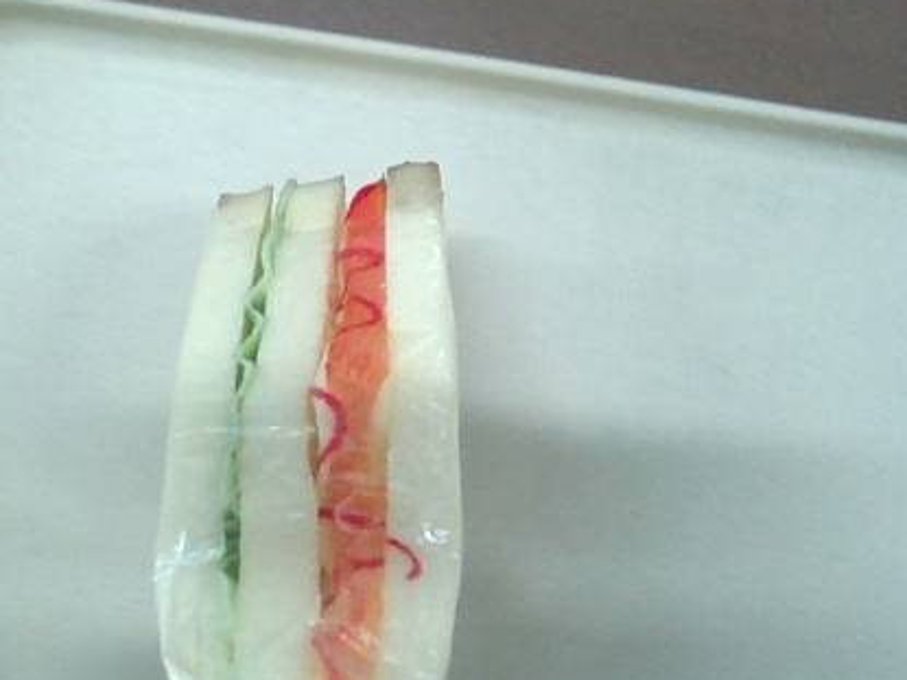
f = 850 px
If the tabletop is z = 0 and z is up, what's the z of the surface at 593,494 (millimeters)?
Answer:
0
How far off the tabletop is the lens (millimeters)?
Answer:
231
